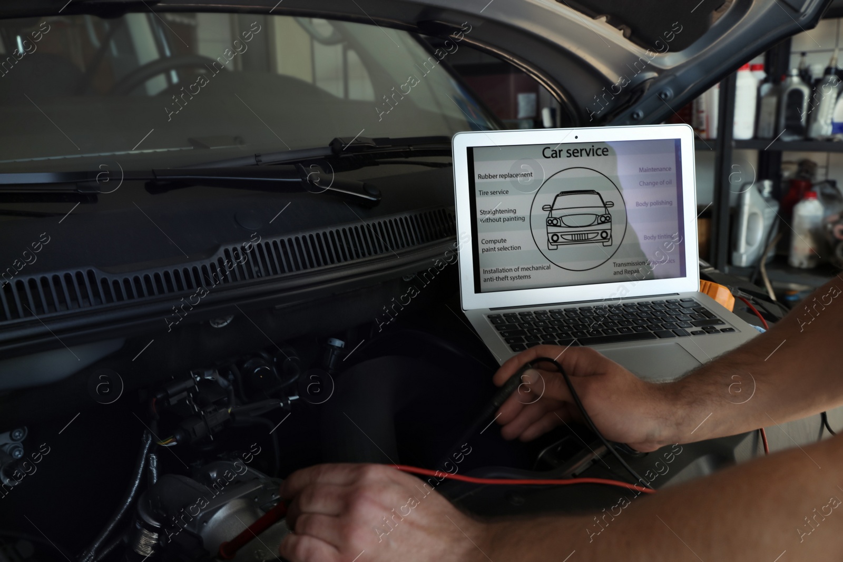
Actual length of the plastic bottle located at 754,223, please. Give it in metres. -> 0.266 meters
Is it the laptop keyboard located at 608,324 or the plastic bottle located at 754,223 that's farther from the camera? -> the plastic bottle
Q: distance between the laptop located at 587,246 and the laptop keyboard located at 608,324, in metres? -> 0.123 meters
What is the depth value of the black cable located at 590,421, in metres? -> 0.749 meters
